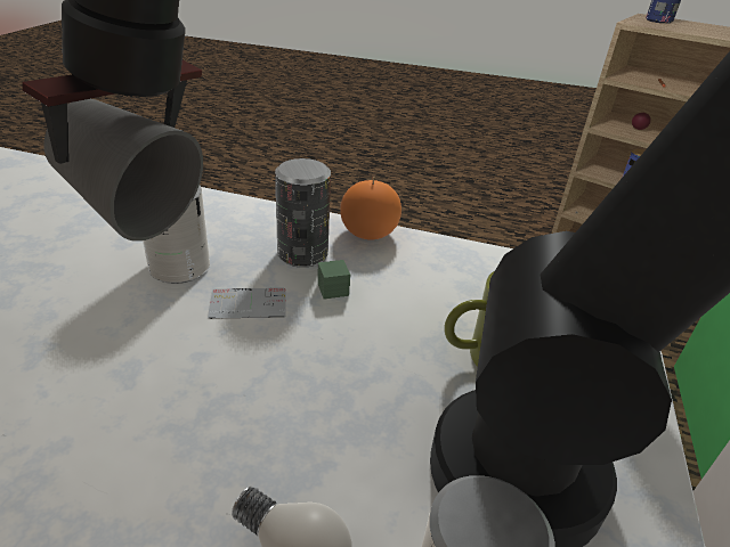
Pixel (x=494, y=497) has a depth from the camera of 0.310m.
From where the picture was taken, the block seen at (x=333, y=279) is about 0.629m away.
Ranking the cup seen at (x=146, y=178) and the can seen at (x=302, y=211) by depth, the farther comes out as the can.
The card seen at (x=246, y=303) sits 0.623m from the camera.
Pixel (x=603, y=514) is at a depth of 0.407m.
